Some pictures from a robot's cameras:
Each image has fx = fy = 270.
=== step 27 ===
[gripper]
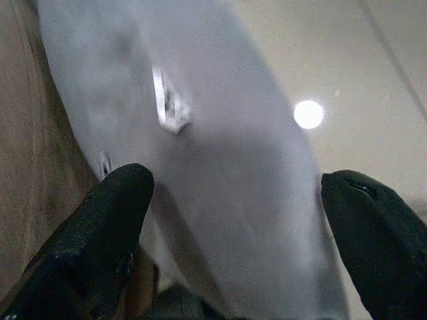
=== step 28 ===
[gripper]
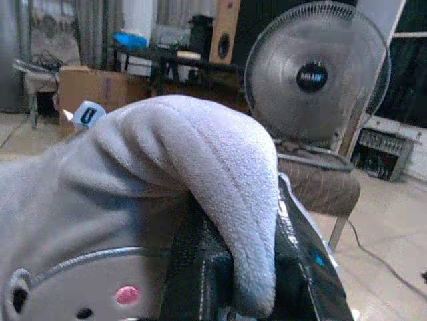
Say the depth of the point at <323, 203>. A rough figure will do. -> 35 in
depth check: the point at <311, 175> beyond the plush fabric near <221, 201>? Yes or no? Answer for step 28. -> yes
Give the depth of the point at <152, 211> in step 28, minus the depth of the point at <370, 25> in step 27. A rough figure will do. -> -20 in
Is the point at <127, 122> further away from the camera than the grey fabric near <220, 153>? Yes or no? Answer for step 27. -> yes
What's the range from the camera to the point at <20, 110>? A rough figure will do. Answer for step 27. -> 7 in
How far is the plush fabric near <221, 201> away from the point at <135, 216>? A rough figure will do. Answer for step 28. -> 2 in
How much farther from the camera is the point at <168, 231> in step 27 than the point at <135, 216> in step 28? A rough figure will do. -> 1 in
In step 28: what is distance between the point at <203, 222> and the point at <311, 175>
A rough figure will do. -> 35 in
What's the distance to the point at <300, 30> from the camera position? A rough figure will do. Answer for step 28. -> 36 in
